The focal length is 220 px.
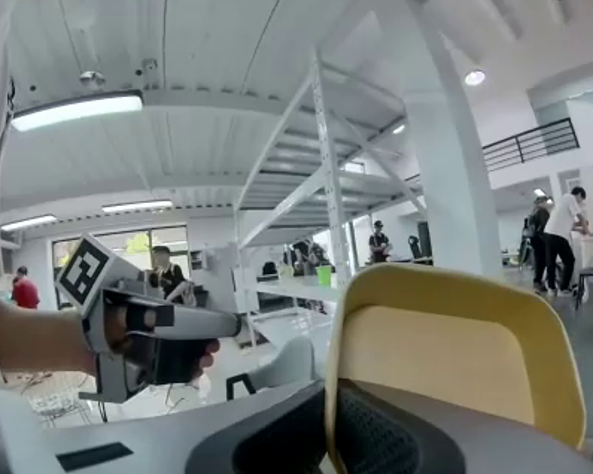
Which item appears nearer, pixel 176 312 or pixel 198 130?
pixel 176 312

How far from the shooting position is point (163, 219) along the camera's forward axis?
4867 mm

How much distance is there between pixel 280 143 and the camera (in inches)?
51.74

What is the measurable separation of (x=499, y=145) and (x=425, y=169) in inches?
221.85

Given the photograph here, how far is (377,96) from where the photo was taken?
0.969m

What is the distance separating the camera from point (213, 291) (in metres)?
4.679

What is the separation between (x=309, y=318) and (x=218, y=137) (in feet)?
8.058

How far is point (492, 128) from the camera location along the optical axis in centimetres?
401.3

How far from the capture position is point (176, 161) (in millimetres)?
3198

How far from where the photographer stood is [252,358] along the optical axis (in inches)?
109.94

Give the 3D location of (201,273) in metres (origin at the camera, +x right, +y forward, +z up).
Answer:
(-2.020, 4.703, -0.734)

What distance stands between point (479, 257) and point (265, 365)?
1.101 meters

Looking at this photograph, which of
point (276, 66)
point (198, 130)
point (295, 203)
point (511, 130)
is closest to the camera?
point (295, 203)

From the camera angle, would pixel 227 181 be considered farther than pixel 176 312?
Yes

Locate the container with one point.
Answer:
(455, 364)

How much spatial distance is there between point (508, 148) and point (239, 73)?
583.0cm

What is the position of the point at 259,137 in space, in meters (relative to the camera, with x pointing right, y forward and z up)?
(-0.502, 2.939, 1.303)

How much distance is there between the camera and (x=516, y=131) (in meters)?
3.529
